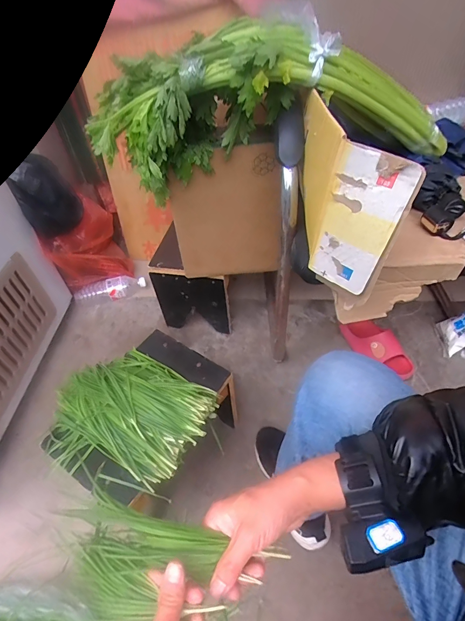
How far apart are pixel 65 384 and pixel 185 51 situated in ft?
1.898

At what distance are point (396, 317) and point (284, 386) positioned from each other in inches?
16.32

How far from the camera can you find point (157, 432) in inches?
21.88

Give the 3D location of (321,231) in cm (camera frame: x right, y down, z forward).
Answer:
(13.1, -11.7, 51.8)

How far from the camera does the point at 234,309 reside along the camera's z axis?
1.163 meters

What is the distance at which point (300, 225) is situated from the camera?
636mm

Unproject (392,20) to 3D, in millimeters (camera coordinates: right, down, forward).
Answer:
(324, -586, 709)

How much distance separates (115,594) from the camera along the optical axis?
0.952ft

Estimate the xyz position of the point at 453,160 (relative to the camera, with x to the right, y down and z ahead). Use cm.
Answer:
(46.5, -31.4, 73.5)

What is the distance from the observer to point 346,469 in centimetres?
32.9

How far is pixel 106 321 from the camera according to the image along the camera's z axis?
1103 mm

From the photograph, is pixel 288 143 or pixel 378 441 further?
pixel 288 143

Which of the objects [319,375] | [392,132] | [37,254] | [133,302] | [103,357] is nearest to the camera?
[319,375]

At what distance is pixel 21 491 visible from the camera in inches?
32.25

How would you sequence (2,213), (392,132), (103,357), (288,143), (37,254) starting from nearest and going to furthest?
1. (288,143)
2. (392,132)
3. (2,213)
4. (37,254)
5. (103,357)

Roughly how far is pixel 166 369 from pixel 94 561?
14.87 inches

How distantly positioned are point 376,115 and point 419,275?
287 millimetres

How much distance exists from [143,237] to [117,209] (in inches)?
4.86

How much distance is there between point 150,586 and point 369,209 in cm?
47.2

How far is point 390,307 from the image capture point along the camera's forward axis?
2.058 feet

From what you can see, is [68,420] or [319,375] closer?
[319,375]

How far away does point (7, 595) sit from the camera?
59.6 centimetres

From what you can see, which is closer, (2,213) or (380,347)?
(2,213)
